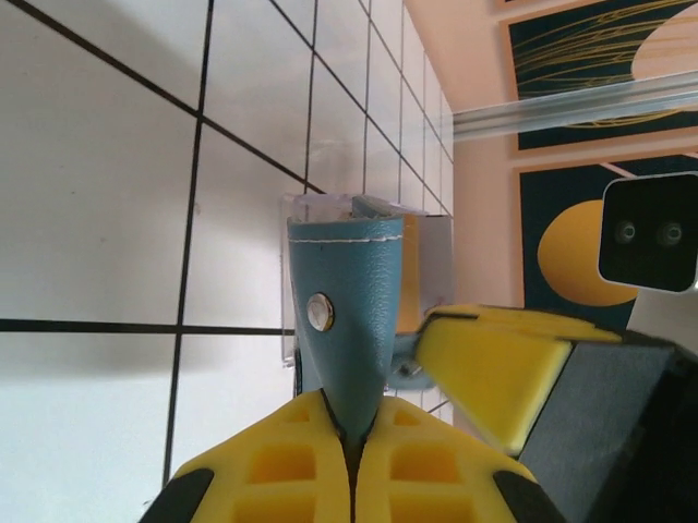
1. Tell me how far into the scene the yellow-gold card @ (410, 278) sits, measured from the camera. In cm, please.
30.0 cm
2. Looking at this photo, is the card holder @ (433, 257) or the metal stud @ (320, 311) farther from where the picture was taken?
The card holder
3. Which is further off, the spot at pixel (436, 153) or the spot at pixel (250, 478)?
The spot at pixel (436, 153)
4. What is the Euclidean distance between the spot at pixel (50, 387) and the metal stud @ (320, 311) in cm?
11.7 cm
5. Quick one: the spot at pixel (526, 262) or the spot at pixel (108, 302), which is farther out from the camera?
The spot at pixel (526, 262)
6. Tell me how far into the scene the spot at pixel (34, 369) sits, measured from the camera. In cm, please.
13.5 cm
